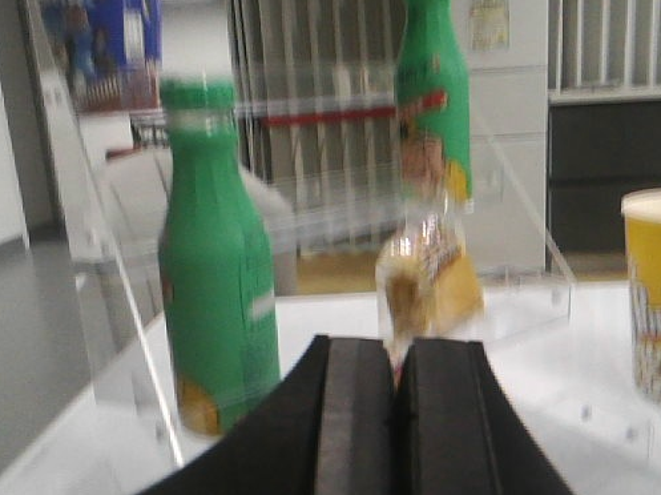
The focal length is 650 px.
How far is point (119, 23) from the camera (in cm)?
45.6
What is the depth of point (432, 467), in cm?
7.9
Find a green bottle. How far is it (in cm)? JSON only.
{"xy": [216, 262], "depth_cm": 37.0}
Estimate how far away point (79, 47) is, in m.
0.45
